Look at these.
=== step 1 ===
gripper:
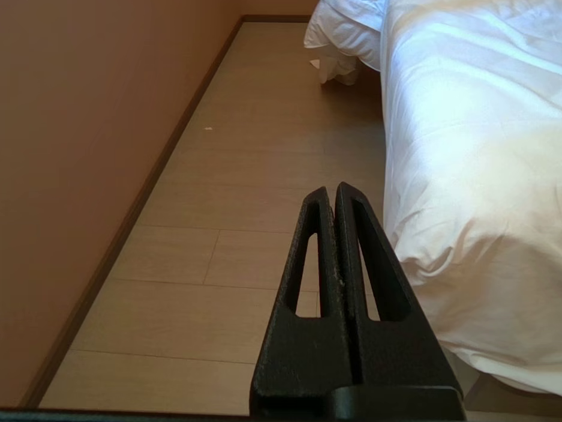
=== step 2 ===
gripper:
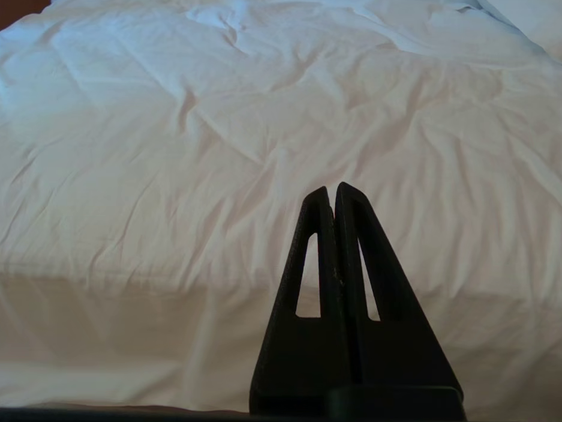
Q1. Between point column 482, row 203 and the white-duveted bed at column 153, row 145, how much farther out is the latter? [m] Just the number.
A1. 0.11

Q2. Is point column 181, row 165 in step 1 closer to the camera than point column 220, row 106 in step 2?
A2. no

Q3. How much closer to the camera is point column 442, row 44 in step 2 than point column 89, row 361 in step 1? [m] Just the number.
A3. 0.22

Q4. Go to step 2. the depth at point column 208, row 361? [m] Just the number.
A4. 0.43

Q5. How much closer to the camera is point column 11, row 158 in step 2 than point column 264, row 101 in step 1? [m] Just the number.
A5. 1.24

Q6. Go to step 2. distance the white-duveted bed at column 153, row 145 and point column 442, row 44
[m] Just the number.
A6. 0.52

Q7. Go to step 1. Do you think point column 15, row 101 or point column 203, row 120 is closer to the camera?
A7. point column 15, row 101

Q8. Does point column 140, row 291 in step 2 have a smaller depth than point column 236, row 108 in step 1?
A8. yes

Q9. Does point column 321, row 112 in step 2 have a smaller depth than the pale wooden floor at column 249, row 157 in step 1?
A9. yes

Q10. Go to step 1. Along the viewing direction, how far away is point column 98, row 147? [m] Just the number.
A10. 1.01

